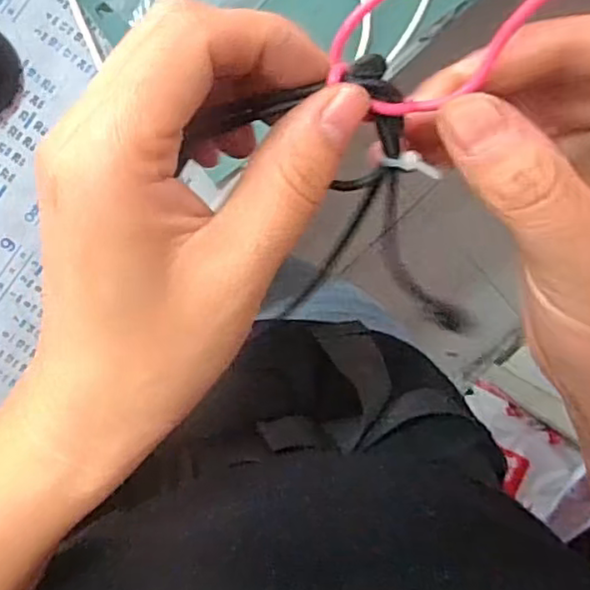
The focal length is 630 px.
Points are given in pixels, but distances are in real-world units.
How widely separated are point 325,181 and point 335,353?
224 millimetres

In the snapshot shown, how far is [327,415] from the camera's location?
13.64 inches

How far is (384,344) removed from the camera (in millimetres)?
384

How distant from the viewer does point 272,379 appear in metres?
0.358

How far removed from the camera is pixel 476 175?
161 millimetres

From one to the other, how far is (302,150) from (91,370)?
0.071 metres

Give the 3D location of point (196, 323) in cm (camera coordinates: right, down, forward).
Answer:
(-2.3, 0.6, 14.3)

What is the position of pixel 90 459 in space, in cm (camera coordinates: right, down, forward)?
(-5.3, 4.1, 16.1)

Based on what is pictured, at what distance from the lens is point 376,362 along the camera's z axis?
37.0cm

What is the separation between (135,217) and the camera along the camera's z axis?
128mm

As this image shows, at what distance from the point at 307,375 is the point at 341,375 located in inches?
0.68

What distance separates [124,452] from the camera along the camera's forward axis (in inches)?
6.34

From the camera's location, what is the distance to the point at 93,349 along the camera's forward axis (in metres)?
0.144

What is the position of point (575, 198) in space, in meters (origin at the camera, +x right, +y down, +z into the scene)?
(0.061, -0.024, 0.161)

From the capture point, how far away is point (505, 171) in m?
0.158
